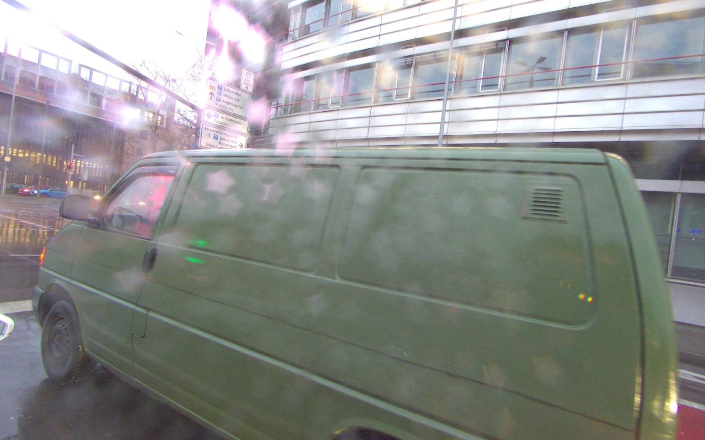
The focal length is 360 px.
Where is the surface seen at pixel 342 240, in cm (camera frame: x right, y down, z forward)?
(-6, 5, 168)

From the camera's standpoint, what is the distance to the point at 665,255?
1.11m

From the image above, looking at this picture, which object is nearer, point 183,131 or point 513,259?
point 513,259

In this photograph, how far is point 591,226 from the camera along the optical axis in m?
1.15

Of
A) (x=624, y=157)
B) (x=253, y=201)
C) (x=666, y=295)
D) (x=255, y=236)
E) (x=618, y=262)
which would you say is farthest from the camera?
(x=253, y=201)

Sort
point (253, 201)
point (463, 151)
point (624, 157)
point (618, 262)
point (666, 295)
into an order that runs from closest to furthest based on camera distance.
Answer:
1. point (618, 262)
2. point (666, 295)
3. point (624, 157)
4. point (463, 151)
5. point (253, 201)

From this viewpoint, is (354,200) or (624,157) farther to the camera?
(354,200)

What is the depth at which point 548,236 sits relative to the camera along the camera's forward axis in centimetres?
118

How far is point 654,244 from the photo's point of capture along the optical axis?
1153mm

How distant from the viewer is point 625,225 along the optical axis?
1.14 metres

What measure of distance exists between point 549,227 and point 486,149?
45cm

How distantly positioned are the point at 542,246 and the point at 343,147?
1.00 metres

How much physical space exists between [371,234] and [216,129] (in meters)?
16.0

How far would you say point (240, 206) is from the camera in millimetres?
2027

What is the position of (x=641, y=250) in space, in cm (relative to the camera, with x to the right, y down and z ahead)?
(94, 7, 119)

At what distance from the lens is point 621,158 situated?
1294mm

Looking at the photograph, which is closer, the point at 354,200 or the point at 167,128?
the point at 354,200

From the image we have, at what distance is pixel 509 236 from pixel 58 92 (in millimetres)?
76222

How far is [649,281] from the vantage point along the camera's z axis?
1.05 metres

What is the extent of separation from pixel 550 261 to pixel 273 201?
4.17 ft

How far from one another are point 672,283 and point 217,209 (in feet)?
6.71

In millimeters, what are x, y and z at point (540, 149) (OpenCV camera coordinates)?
(719, -297, 1394)

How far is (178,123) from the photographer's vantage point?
15.1 metres
